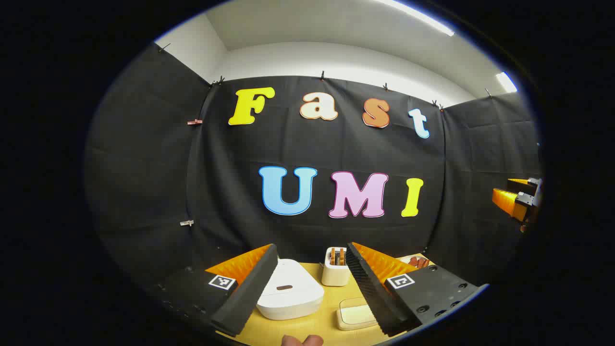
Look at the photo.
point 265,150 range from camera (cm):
84.3
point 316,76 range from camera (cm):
88.2
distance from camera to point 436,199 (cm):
86.9
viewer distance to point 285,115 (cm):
85.5
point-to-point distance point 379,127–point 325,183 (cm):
54.6
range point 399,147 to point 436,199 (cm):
55.6
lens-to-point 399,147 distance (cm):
87.1
